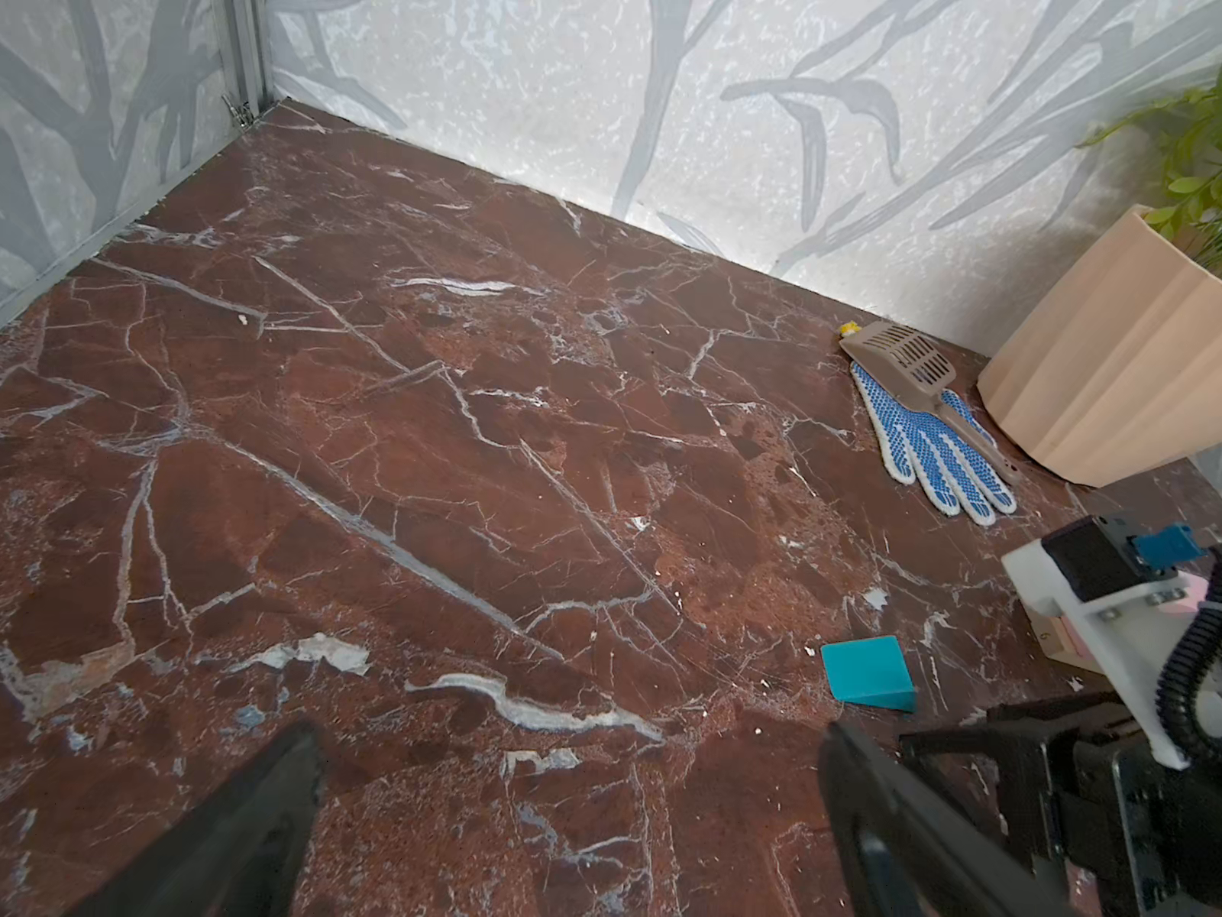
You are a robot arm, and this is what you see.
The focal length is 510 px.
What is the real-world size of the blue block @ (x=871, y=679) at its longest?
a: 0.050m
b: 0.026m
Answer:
a
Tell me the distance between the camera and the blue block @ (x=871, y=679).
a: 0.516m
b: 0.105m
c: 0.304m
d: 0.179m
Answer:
c
